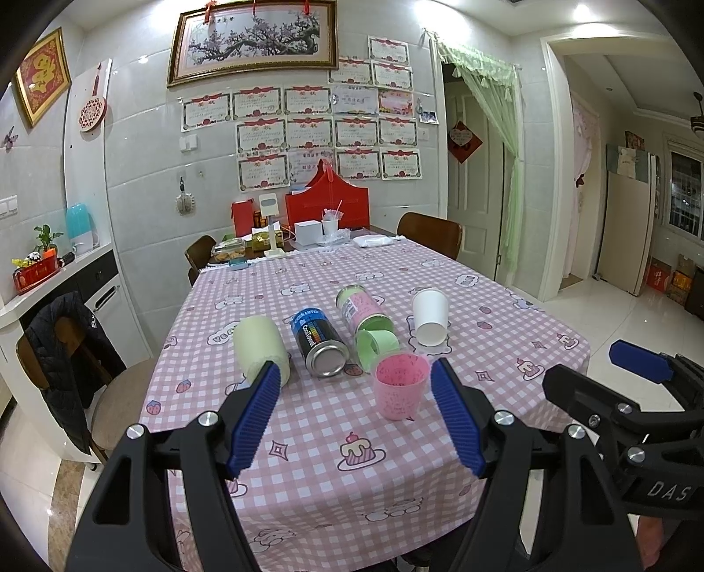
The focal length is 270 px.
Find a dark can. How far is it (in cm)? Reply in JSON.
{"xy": [321, 346], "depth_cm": 35.8}
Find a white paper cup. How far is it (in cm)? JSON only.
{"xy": [431, 306], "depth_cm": 44.5}
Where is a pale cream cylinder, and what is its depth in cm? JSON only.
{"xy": [258, 342], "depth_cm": 35.3}
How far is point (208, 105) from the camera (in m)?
1.01
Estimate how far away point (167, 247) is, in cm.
122.3
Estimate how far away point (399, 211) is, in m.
1.64
